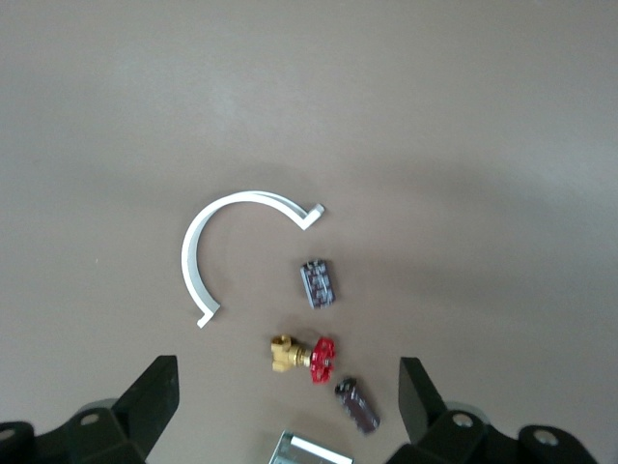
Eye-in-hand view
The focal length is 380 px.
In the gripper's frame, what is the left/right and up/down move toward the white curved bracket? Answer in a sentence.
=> Before approaching the white curved bracket, the arm must first move 0.0 in to the right and 2.4 in up.
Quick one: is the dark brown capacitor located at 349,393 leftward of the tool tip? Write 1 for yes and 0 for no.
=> 0
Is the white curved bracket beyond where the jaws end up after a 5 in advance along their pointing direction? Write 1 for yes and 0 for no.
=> 1
